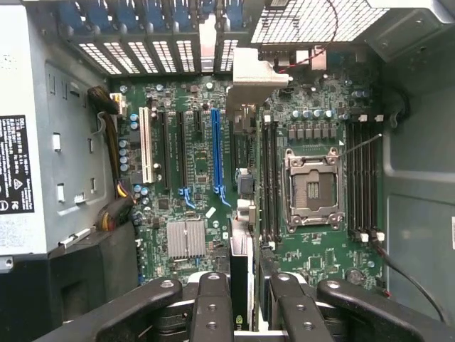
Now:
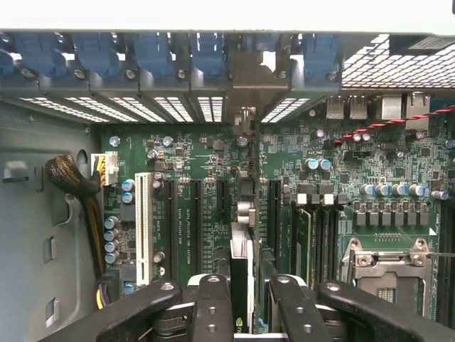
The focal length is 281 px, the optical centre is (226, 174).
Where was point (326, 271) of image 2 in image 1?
[271, 172]
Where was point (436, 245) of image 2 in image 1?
[344, 152]
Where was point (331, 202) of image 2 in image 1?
[269, 120]
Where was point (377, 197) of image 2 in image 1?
[303, 120]
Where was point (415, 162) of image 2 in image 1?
[326, 96]
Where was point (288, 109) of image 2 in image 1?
[230, 52]
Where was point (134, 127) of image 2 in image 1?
[136, 79]
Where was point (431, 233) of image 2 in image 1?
[340, 143]
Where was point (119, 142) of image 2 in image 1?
[126, 89]
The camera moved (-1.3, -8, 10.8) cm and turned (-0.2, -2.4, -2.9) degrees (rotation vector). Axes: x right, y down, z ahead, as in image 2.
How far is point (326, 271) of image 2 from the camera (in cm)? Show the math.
Same point in image 1: (271, 172)
Lens distortion: small
Without the rotation = (271, 172) rotated by (0.2, 2.4, 2.9) degrees = (283, 174)
Shift in y = 174 - 271 = -97 px
Pixels from centre = 174 - 174 = 0 px
Depth = (focal length · move down - pixels from centre · move ahead) / shift = (281 · (-8) - 0 · 10.8) / (-97) = (-2248 - 0) / (-97) = -2248 / (-97) = 23.2 cm
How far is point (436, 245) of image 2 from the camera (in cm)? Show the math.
Same point in image 1: (344, 152)
Lens distortion: small
Without the rotation = (344, 152) rotated by (0.2, 2.4, 2.9) degrees = (359, 157)
Shift in y = 157 - 245 = -88 px
Pixels from centre = 157 - 174 = -17 px
Depth = (focal length · move down - pixels from centre · move ahead) / shift = (281 · (-8) - (-17) · 10.8) / (-88) = (-2248 - (-183.6)) / (-88) = -2064.4 / (-88) = 23.5 cm
